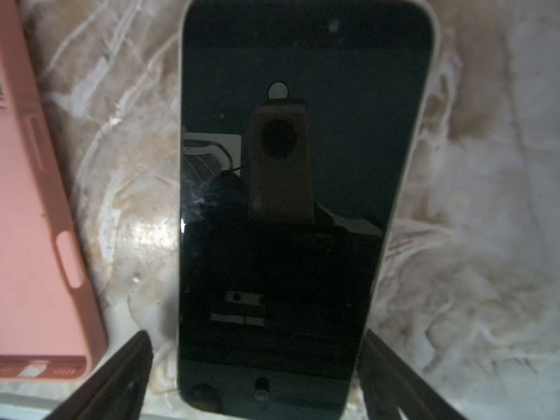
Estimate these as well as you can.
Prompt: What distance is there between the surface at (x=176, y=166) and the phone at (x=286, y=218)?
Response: Approx. 4.4 cm.

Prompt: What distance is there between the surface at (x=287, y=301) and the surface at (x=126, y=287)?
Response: Approx. 6.8 cm.

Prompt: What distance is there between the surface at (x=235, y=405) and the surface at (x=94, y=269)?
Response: Approx. 7.8 cm.

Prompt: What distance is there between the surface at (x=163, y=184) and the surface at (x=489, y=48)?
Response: Approx. 11.2 cm.

